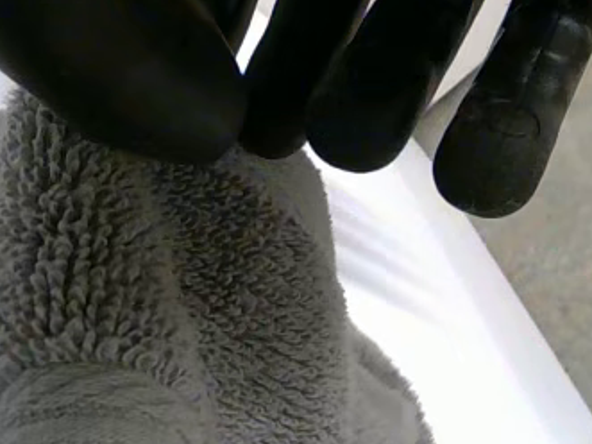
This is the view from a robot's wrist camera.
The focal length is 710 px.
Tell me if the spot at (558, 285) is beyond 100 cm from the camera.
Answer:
no
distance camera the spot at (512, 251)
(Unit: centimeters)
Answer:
roughly 71.3 cm
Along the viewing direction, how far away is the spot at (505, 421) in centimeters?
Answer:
roughly 42.1 cm
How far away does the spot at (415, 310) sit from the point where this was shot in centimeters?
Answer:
roughly 42.4 cm
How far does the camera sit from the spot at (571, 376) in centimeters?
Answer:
roughly 63.1 cm
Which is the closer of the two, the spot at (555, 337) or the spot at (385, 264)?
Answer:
the spot at (385, 264)
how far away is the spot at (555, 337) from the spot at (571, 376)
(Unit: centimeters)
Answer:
roughly 3.8 cm
